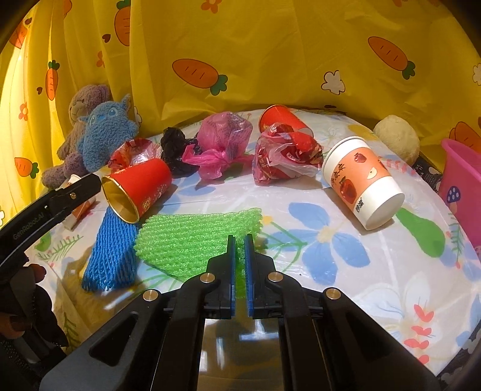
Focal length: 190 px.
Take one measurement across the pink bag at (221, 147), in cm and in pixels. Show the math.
Real size ~ 8.4 cm
Edges: (198, 133), (246, 163)
Size in the image = sqrt((246 - 198)**2 + (163 - 133)**2) = 57 px
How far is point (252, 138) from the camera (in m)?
0.373
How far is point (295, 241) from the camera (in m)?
0.166
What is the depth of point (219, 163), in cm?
24.8
